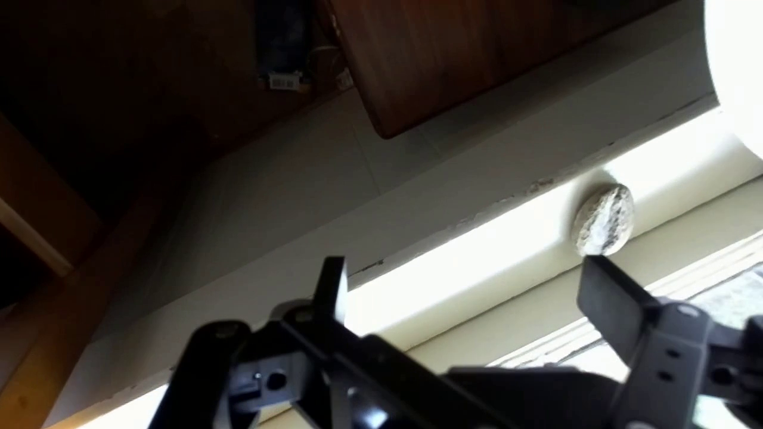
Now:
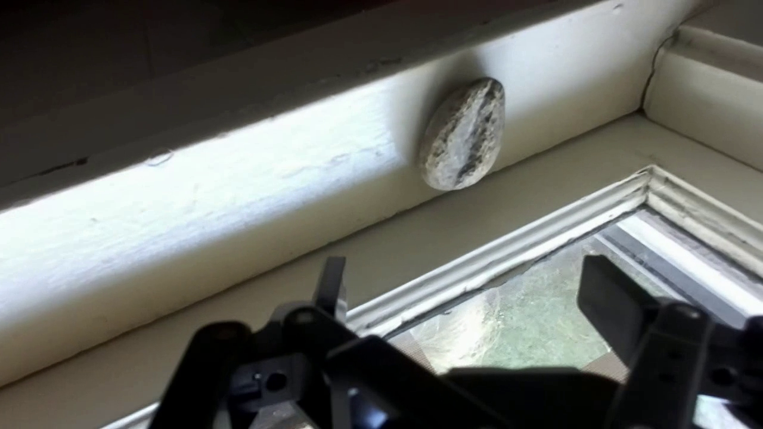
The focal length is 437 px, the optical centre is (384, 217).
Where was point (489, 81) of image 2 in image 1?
[616, 188]
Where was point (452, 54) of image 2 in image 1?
[589, 171]
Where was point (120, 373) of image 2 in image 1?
hidden
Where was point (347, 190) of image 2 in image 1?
[523, 262]
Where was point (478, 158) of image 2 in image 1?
[615, 237]
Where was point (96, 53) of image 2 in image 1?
[333, 169]
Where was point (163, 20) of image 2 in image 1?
[368, 136]
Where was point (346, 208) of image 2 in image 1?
[523, 273]
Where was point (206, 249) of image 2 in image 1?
[439, 305]
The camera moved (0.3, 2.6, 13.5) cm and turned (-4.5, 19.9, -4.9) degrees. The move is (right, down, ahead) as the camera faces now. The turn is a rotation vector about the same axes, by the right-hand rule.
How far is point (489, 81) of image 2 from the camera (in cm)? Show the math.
Same point in image 1: (616, 188)
Lens distortion: small
With the camera's turn undone = (616, 188) rotated by (4.5, -19.9, 4.9) degrees = (450, 170)
Parallax in y = 170 − 81 = 89 px
Pixels from centre = 170 − 217 = -47 px
Depth = (focal length × move down − pixels from centre × move ahead) / parallax = (437 × 2.6 − (-47) × 13.5) / 89 = (1136.2 − (-634.5)) / 89 = 1770.7 / 89 = 19.9 cm
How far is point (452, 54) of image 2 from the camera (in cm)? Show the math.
Same point in image 1: (589, 171)
Lens distortion: small
With the camera's turn undone = (589, 171) rotated by (4.5, -19.9, 4.9) degrees = (429, 152)
Parallax in y = 152 − 54 = 98 px
Pixels from centre = 152 − 217 = -65 px
Depth = (focal length × move down − pixels from centre × move ahead) / parallax = (437 × 2.6 − (-65) × 13.5) / 98 = (1136.2 − (-877.5)) / 98 = 2013.7 / 98 = 20.5 cm
